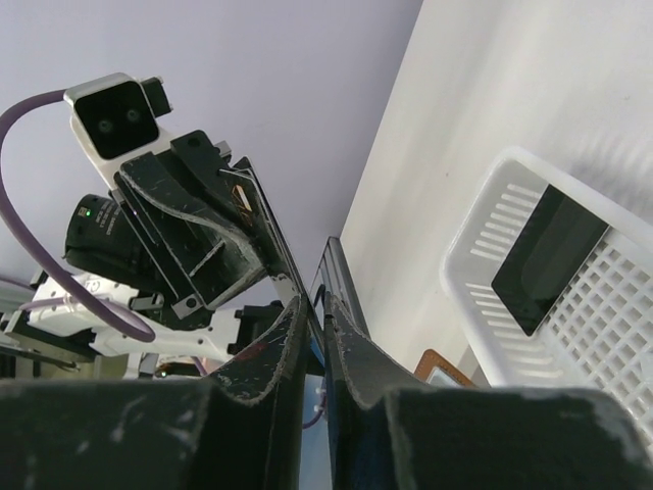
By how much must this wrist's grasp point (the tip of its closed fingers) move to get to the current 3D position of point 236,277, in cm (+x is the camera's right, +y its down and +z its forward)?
(-4.4, -0.5, 6.0)

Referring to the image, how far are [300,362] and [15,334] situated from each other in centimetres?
48.9

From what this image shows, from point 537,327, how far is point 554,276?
0.107 feet

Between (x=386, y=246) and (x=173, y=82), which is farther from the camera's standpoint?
(x=173, y=82)

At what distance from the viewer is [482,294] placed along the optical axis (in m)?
0.280

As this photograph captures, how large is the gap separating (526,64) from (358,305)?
1.159ft

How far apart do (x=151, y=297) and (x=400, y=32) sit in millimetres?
582

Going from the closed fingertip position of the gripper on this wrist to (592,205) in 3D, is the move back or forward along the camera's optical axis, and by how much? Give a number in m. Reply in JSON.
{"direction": "forward", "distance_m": 0.027}

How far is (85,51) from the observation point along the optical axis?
628mm

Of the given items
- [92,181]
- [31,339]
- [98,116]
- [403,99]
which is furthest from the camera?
[92,181]

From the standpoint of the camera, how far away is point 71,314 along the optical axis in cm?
43.4

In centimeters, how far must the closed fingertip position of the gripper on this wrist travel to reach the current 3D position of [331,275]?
54.9

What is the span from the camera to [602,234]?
20.5 centimetres

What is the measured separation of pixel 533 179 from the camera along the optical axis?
0.256 m

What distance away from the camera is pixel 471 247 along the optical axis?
0.282 meters

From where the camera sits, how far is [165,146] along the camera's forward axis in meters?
0.248

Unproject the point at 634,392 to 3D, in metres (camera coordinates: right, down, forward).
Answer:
(0.138, 0.064, 0.177)

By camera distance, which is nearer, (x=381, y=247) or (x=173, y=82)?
(x=381, y=247)

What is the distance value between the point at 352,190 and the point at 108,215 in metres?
0.544

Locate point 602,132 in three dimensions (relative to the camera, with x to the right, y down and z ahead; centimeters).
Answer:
(15.7, -6.6, 22.5)

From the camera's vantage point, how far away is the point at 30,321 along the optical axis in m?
0.444

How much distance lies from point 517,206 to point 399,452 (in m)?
0.270

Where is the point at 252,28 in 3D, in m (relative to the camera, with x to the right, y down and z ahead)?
(-0.120, -0.357, 0.643)

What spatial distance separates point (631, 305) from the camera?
18.6 centimetres

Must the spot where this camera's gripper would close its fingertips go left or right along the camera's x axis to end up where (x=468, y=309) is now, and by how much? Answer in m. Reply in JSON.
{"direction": "right", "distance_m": 0.095}

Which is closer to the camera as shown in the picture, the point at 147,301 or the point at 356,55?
the point at 147,301

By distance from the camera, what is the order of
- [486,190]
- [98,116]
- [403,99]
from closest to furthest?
[98,116], [486,190], [403,99]
